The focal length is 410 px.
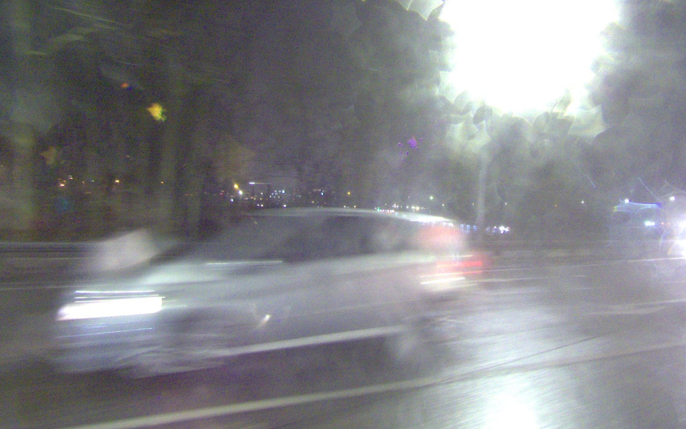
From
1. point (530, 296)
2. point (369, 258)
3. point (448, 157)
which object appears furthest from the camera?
point (448, 157)

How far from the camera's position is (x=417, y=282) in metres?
4.68

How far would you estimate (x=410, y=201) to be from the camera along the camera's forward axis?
92.3 ft

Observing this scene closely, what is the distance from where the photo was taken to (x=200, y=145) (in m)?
13.6

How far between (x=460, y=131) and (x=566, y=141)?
5.16 meters

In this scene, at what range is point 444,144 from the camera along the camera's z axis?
17.8 m

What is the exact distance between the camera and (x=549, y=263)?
46.2 feet

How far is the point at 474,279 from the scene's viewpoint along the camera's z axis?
5059 mm

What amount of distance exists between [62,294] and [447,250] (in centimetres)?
683

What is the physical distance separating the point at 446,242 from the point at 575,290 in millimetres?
5710

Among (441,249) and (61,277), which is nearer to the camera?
(441,249)

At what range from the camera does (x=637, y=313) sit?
21.8 feet

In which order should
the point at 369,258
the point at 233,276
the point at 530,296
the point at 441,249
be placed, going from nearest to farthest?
the point at 233,276
the point at 369,258
the point at 441,249
the point at 530,296

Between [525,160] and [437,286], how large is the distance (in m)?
17.7

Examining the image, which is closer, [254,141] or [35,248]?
[35,248]

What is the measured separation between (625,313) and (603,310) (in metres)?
0.37

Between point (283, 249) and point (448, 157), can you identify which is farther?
point (448, 157)

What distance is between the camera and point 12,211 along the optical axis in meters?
12.1

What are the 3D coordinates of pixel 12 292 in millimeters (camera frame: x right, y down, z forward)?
(-6593, 1510, 8395)

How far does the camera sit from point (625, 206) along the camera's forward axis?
17.8m

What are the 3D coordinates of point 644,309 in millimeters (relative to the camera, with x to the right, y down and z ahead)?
(5254, 1583, 6988)

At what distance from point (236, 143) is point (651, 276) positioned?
15618 mm

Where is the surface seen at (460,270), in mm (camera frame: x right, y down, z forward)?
(1436, 661, 4963)
